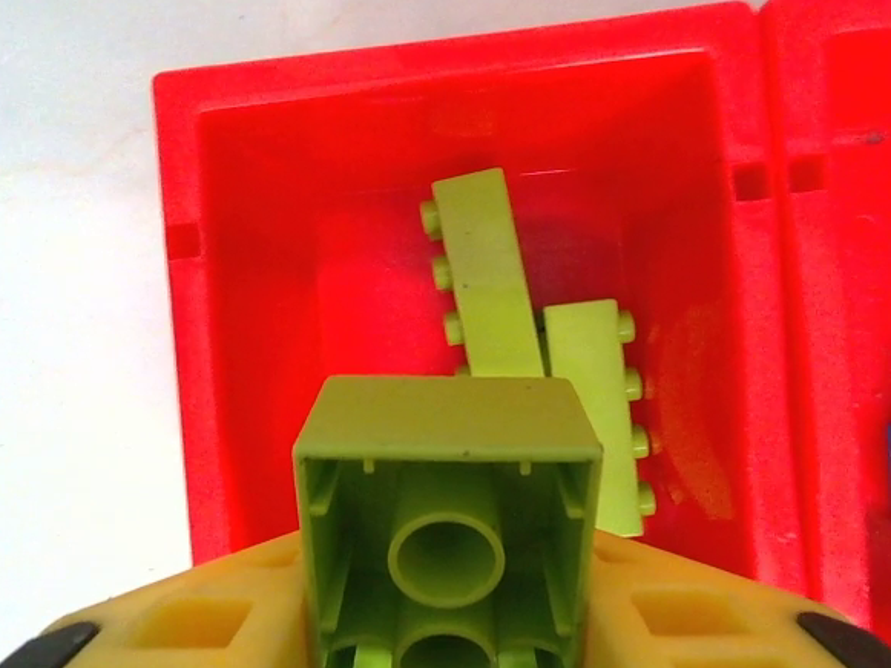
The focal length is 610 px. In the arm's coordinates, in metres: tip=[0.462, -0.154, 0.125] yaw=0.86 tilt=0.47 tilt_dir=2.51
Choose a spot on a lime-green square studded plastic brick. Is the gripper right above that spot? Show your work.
Lime-green square studded plastic brick: pixel (450, 472)
Where the gripper would land: (444, 557)
Offset right in the picture ≈ 0.001 m
Offset up in the picture ≈ 0.018 m
Picture right, in the arm's axes = (cos(yaw), sin(yaw)) = (cos(0.86), sin(0.86)) = (0.652, 0.758)
Picture up, in the arm's axes = (-sin(yaw), cos(yaw)) = (-0.758, 0.652)
Move = offset right × picture right + offset up × picture up = 0.001 × (0.652, 0.758) + 0.018 × (-0.758, 0.652) = (-0.013, 0.012) m
Goal = tip + move = (0.462, -0.154) + (-0.013, 0.012) = (0.449, -0.142) m
Length of the move = √((-0.013)² + 0.012²) = 0.018 m
Lined up (within 0.02 m)? 0.018 < 0.02, so yes
